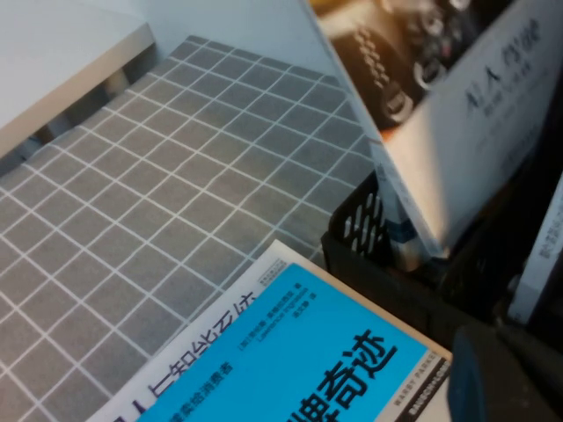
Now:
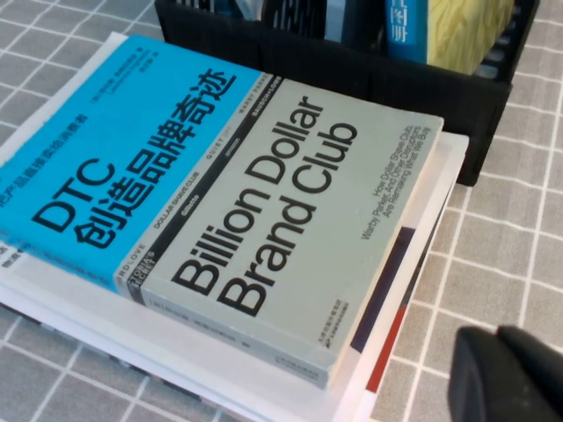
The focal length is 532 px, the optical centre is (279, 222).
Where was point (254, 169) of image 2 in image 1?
out of view
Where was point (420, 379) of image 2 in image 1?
out of view
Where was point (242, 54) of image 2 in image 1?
[408, 310]
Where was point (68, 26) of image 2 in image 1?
[237, 197]
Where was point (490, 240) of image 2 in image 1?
out of view
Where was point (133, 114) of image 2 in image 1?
[277, 376]
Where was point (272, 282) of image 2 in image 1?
out of view
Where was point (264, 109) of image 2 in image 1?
[425, 407]
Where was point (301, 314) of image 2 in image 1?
out of view
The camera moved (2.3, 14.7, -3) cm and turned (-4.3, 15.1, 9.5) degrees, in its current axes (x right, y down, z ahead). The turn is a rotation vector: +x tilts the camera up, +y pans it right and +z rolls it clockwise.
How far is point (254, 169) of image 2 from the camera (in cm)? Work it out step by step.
Match in image 1: out of view, so can't triangulate
Estimated depth ≈ 32.2 cm
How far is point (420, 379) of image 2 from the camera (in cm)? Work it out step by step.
Match in image 1: out of view, so can't triangulate
Estimated depth ≈ 31.5 cm
